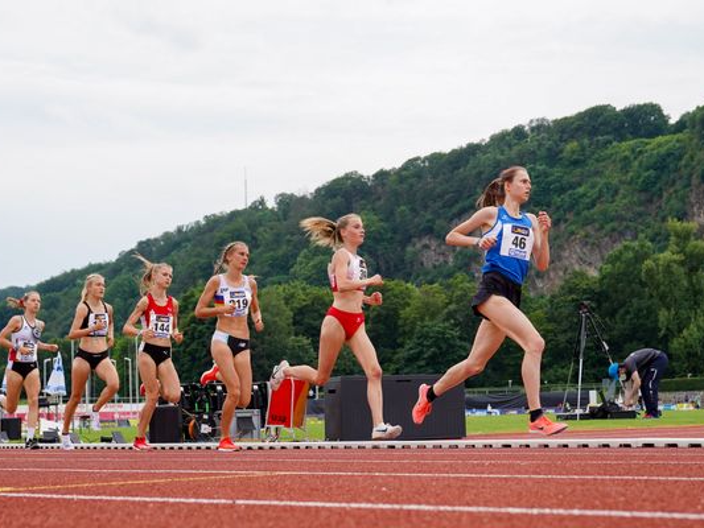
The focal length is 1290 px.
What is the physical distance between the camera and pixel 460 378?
490 inches

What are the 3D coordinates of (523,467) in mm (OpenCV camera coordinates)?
(1147, 1363, 8601)

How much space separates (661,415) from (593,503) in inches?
1090

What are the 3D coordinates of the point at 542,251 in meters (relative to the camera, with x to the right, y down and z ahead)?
(1.80, -0.12, 12.21)

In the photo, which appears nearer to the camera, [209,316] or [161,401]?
[209,316]

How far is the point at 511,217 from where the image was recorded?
12005mm

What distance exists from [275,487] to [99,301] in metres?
10.6

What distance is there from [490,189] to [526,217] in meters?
0.57

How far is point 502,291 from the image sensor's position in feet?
38.4

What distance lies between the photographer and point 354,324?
1415cm

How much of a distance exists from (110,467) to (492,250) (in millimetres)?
3928

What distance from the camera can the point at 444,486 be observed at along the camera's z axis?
703 cm

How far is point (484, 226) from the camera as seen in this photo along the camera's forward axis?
1244 cm

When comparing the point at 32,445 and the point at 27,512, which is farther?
the point at 32,445

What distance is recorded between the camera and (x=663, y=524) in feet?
16.3

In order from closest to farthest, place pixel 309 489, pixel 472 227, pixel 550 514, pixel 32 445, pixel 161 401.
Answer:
pixel 550 514
pixel 309 489
pixel 472 227
pixel 32 445
pixel 161 401

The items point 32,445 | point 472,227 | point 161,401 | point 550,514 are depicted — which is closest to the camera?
point 550,514

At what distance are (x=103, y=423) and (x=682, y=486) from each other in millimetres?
57198

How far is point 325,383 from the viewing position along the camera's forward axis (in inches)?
650

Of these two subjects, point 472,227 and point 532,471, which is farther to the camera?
point 472,227

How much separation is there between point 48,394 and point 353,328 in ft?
50.3

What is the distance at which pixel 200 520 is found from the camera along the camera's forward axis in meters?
5.61

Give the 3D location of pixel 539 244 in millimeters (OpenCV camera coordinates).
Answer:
(1756, -179, 12063)
